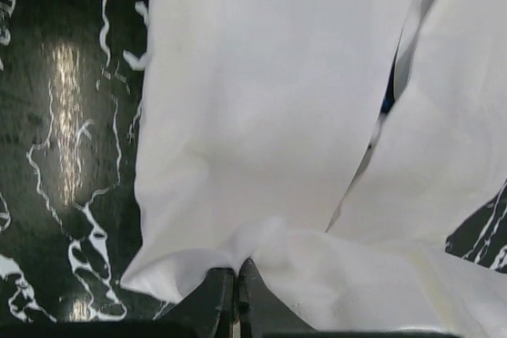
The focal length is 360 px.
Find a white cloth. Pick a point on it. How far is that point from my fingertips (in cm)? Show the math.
Where the fingertips would meet: pixel (238, 265), depth ≈ 14.9 cm
White cloth: pixel (264, 88), depth ≈ 18.6 cm
Forward = object depth − fingertip depth = 18.6 − 14.9 = 3.7 cm
Right of the fingertips ≈ 1.3 cm
Down from the fingertips ≈ -8.8 cm
Distance = √(forward² + right² + down²) = √(3.7² + 1.3² + (-8.8)²) = 9.6 cm
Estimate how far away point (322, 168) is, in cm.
21.2
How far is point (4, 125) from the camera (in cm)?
18.1
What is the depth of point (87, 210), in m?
0.212
